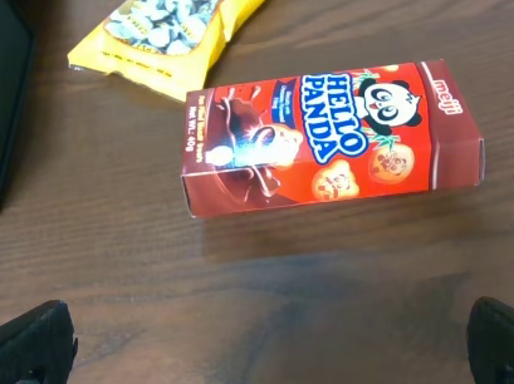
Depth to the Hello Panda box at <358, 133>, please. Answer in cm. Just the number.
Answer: 19.1
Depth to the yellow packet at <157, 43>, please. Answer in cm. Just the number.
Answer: 27.9
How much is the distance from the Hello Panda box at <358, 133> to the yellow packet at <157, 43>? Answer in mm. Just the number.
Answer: 164
